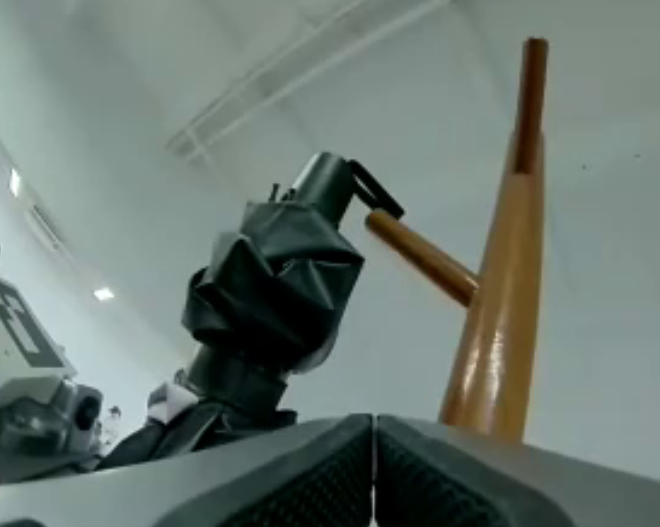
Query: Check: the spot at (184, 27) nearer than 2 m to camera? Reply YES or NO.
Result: NO.
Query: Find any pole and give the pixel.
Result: (513, 269)
